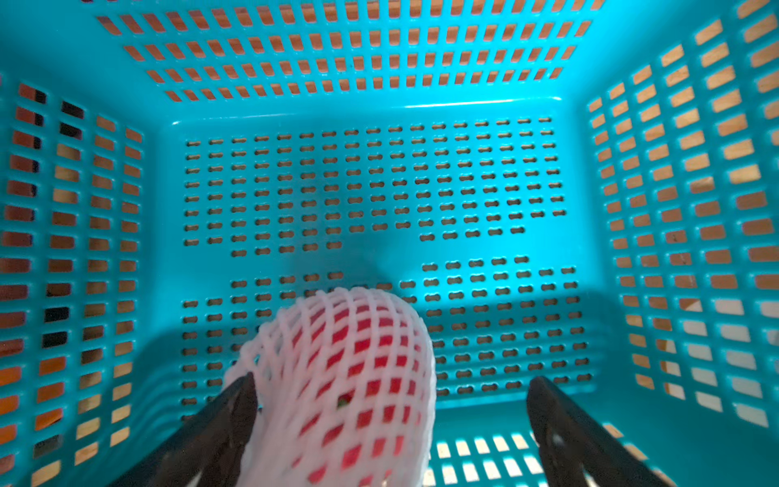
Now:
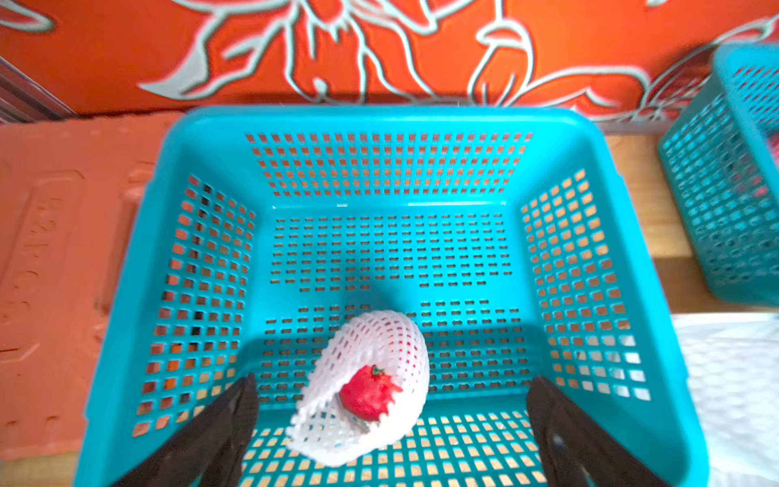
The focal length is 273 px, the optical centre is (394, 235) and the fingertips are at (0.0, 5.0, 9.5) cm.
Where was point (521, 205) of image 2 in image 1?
[589, 98]
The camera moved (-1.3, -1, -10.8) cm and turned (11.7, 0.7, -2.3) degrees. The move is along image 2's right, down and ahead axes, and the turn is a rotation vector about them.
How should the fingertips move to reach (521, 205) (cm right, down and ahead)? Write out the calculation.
Same point in image 1: (589, 98)
Lens distortion: small
With the camera's turn undone = (589, 98) rotated by (-11.7, -0.7, 2.3) degrees = (574, 170)
Disparity in x = 574 - 521 = 53 px
Pixels from centre = 574 - 394 = 180 px
Depth = (focal length · move right - pixels from centre · move ahead) / disparity = (273 · (-1.3) - 180 · (-10.8)) / 53 = (-354.9 - (-1944)) / 53 = 1589.1 / 53 = 30.0 cm
Right of the camera ≈ 14.0 cm
Down from the camera ≈ -3.1 cm
Offset = (right, down, depth) - fingertips = (14.0, -3.1, 30.0) - (0.0, 5.0, 9.5) = (14.0, -8.1, 20.5) cm
Between the fingers? no
